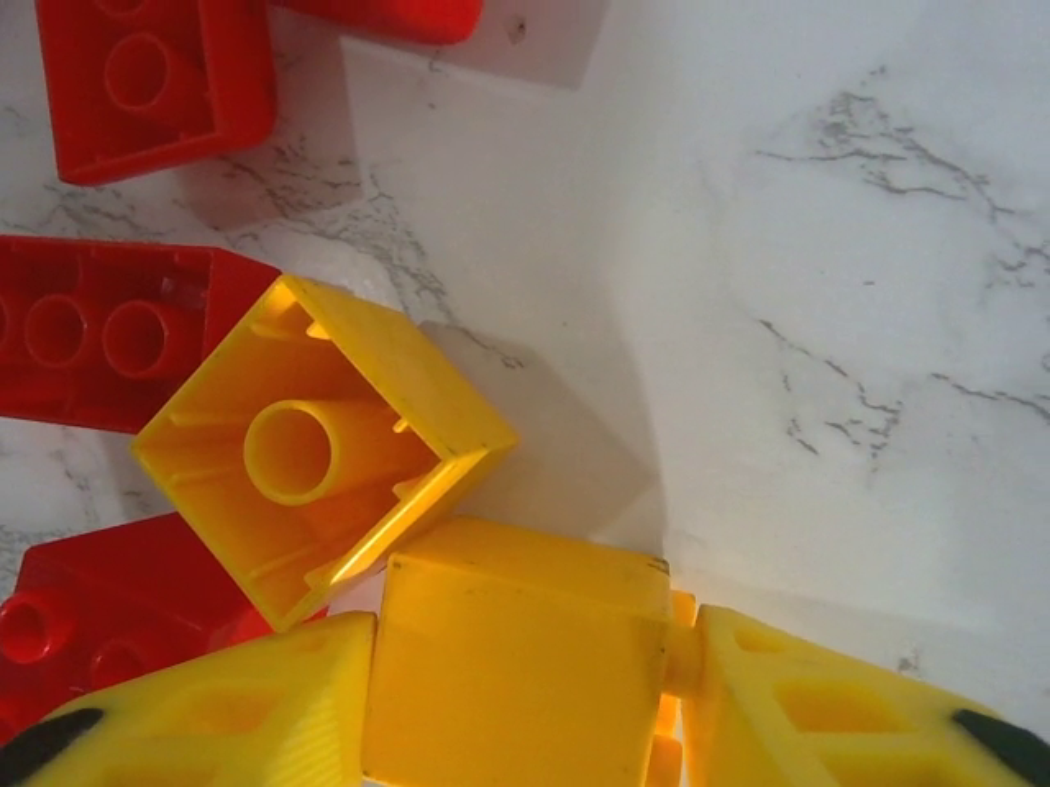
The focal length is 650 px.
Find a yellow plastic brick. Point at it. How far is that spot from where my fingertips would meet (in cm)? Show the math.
Where the fingertips would meet: pixel (528, 647), depth ~ 9.3 cm
Yellow plastic brick: pixel (509, 632), depth ~ 8.4 cm
Forward = object depth - fingertip depth = 8.4 - 9.3 = -0.9 cm
Right of the fingertips ~ -0.3 cm
Down from the fingertips ~ -0.5 cm
Total distance = sqrt(forward**2 + right**2 + down**2) = sqrt((-0.9)**2 + (-0.3)**2 + (-0.5)**2) = 1.1 cm
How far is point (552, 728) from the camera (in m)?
0.08
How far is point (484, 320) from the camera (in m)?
0.12
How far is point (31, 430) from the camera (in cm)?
13.6
